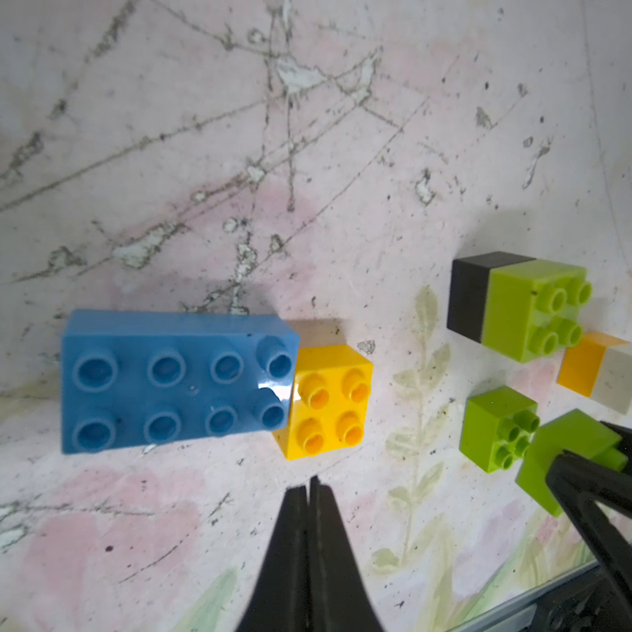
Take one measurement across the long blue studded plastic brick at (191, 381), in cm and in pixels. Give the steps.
Actual size: about 6.1 cm
Endpoints: (61, 381), (292, 381)
Apparent size = 292 - 61 = 231 px
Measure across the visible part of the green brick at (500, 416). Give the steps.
Actual size: about 4.3 cm
Endpoints: (479, 466), (513, 389)
Apparent size = sqrt((513 - 479)^2 + (466 - 389)^2) = 84 px
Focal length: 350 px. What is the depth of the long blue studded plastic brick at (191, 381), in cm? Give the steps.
Distance = focal length * actual size / apparent size = 350 * 6.1 / 231 = 9.2 cm
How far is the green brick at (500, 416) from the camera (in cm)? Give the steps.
Distance = focal length * actual size / apparent size = 350 * 4.3 / 84 = 17.9 cm
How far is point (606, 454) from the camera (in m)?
0.147
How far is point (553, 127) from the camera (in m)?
0.164
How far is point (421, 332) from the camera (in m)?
0.161
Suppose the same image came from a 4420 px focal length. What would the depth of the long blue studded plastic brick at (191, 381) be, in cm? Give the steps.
Distance = focal length * actual size / apparent size = 4420 * 6.1 / 231 = 116.7 cm
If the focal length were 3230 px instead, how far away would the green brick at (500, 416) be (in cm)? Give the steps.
Distance = focal length * actual size / apparent size = 3230 * 4.3 / 84 = 165.3 cm
